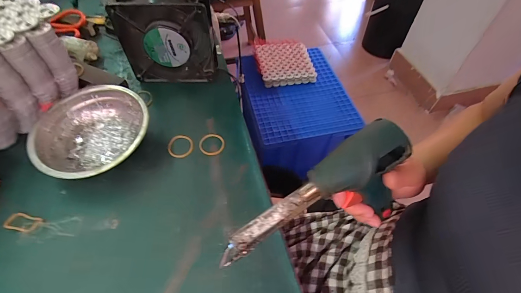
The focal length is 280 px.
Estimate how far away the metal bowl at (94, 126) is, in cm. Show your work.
Edges: (32, 164), (145, 103)
Physical span ~ 15.4 cm
Span in the image = sqrt((145 - 32)**2 + (164 - 103)**2) = 128 px
Depth = focal length * physical span / span in the image = 280 * 15.4 / 128 = 33.7 cm
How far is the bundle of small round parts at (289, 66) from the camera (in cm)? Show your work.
Edges: (257, 63), (312, 63)
Physical span ~ 23.5 cm
Span in the image = 312 - 257 = 55 px
Depth = focal length * physical span / span in the image = 280 * 23.5 / 55 = 119.6 cm
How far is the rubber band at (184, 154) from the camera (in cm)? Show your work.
Edges: (167, 146), (194, 146)
Physical span ~ 3.4 cm
Span in the image = 194 - 167 = 27 px
Depth = focal length * physical span / span in the image = 280 * 3.4 / 27 = 35.3 cm
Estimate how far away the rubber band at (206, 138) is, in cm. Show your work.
Edges: (198, 144), (225, 144)
Physical span ~ 3.4 cm
Span in the image = 225 - 198 = 27 px
Depth = focal length * physical span / span in the image = 280 * 3.4 / 27 = 35.3 cm
